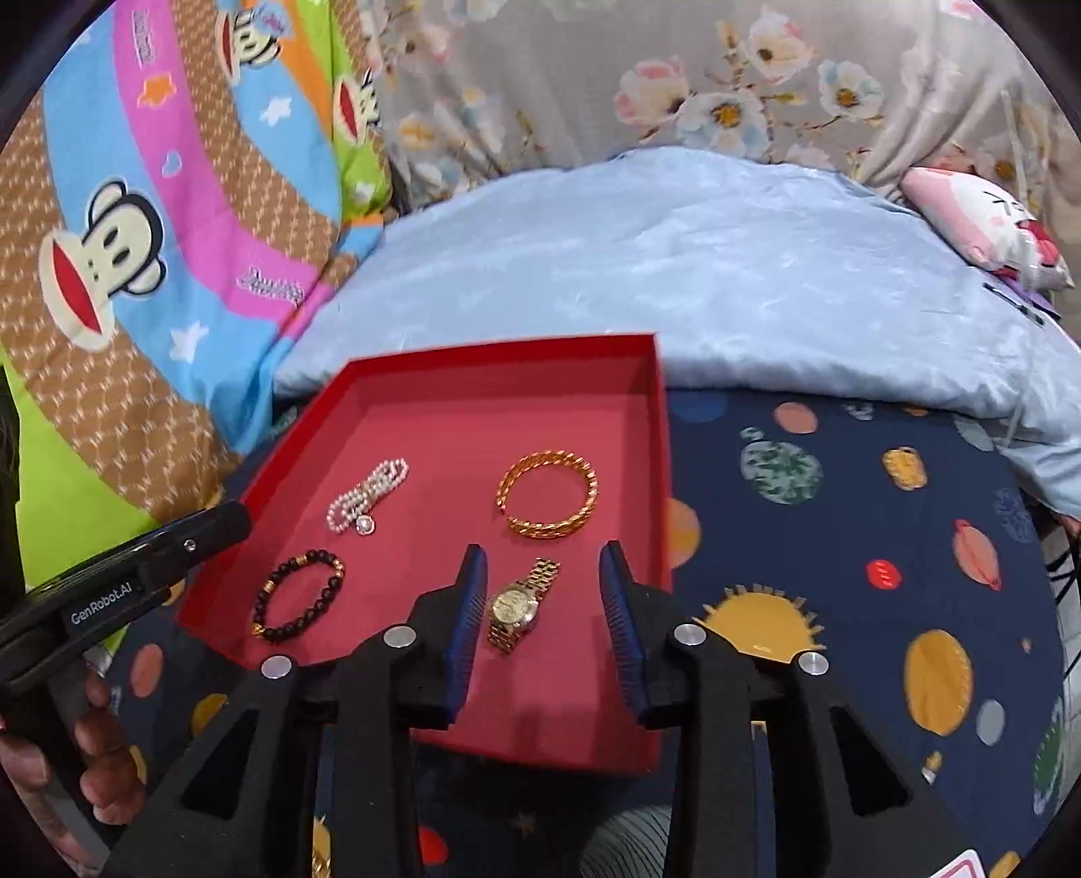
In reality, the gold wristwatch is 0.02 m wide.
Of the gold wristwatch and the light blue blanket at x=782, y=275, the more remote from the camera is the light blue blanket.
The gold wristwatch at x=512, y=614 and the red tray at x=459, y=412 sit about 0.17 m from each other.
